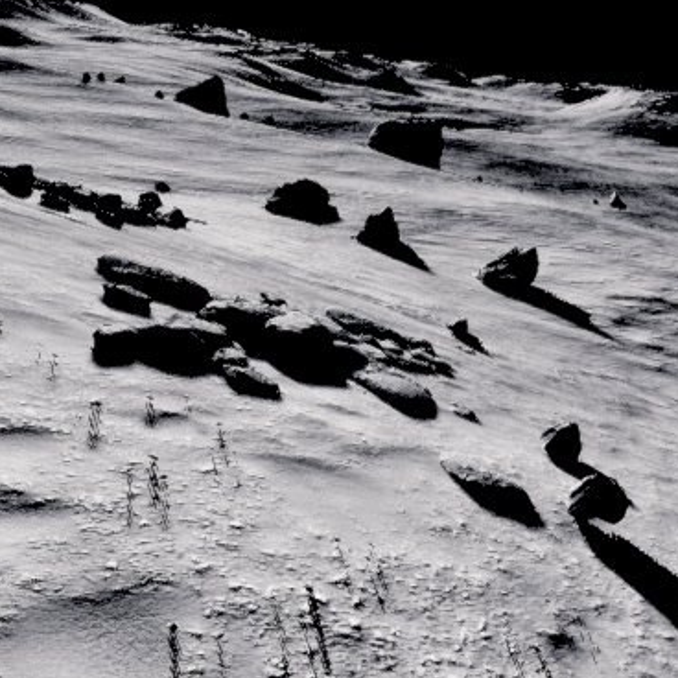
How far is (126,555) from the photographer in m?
3.71

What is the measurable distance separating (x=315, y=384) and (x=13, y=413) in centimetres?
407

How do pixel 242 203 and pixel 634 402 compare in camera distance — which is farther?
pixel 242 203

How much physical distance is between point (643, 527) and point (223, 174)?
188 feet

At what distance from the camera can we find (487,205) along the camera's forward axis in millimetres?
57488

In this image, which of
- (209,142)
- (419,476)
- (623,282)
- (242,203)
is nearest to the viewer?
(419,476)

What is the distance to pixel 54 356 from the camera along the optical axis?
631 cm

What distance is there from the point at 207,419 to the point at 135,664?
3315mm

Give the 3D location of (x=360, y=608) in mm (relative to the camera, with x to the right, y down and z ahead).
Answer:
(147, 1865, 3846)

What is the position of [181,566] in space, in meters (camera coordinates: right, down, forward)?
(-1.01, 1.48, 3.74)

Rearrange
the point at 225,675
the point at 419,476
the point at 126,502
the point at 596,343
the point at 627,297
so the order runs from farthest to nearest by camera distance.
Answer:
1. the point at 627,297
2. the point at 596,343
3. the point at 419,476
4. the point at 126,502
5. the point at 225,675

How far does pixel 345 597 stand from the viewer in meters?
3.91

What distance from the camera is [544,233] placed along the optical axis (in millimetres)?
46709

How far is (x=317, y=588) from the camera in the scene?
3921 millimetres

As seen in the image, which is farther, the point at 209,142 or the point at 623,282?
the point at 209,142

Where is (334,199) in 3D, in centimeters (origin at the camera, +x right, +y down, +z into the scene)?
(-13, -1146, 5278)

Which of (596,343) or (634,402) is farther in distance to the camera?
(596,343)

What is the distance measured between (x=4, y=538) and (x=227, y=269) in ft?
39.7

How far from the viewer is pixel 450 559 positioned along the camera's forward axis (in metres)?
4.81

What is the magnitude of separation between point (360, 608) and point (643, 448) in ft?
30.6

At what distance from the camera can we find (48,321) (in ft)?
24.9

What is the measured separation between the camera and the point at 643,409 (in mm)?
14827

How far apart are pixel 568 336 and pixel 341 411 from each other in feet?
55.2
